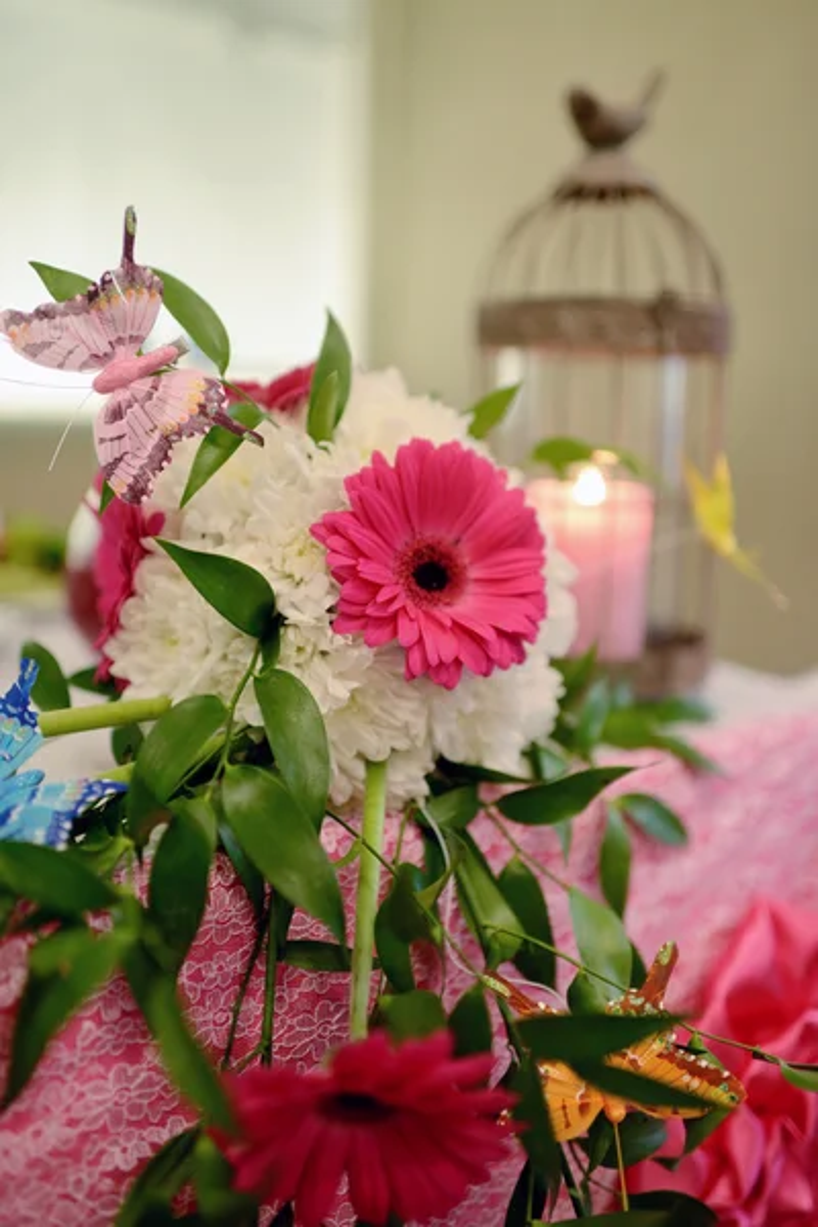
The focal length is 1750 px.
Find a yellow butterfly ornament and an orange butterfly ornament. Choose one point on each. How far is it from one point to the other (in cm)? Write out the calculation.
Yellow butterfly ornament: at (724, 522), depth ≈ 99.2 cm
Orange butterfly ornament: at (632, 1060), depth ≈ 65.5 cm
Gap across the image ≈ 23.8 cm
Depth gap = 99.2 - 65.5 = 33.7 cm
Distance = √(gap across the image² + depth gap²) = √(23.8² + 33.7²) = 41.3 cm
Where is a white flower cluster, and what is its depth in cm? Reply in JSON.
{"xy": [307, 598], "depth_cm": 69.1}
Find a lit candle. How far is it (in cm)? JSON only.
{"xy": [602, 555], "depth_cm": 103.9}
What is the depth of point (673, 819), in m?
0.835
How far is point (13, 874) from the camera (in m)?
0.606
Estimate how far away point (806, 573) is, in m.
1.508
